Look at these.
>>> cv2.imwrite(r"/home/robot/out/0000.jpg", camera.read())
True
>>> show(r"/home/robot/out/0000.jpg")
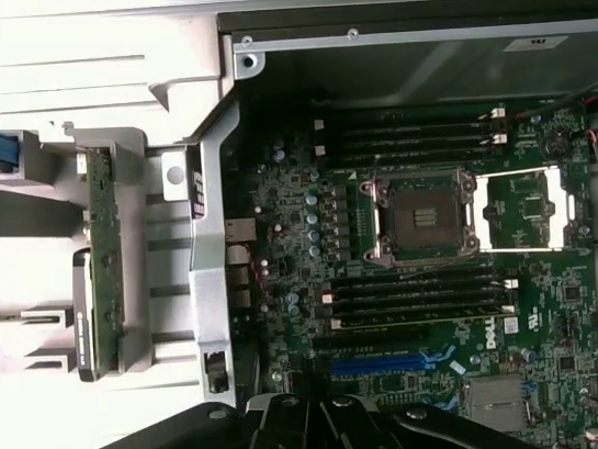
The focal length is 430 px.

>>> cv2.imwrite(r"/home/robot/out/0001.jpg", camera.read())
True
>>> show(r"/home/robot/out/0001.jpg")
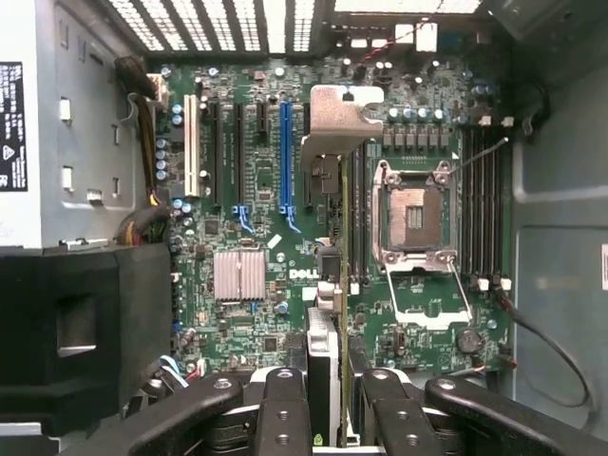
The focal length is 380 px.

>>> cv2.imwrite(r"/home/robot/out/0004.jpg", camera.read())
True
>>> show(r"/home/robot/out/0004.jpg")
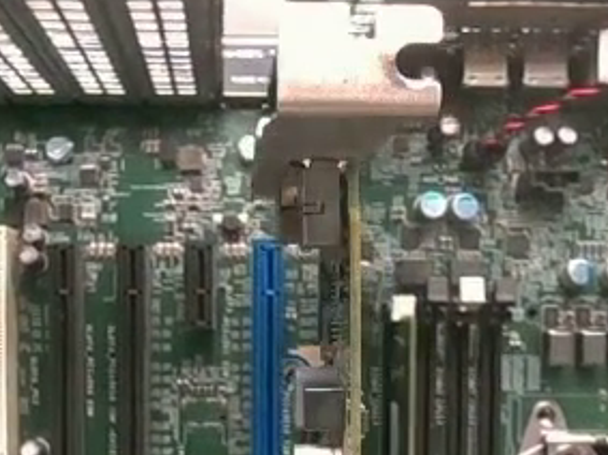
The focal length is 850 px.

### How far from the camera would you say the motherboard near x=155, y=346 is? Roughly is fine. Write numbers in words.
Twenty-six centimetres

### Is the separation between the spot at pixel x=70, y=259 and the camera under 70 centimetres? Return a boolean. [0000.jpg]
True

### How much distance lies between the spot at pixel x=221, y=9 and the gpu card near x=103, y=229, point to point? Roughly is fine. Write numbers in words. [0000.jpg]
Twenty-one centimetres

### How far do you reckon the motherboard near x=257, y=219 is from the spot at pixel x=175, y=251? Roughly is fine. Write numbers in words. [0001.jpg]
Eight centimetres

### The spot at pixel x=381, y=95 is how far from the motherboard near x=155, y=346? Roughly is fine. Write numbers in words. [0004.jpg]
Sixteen centimetres

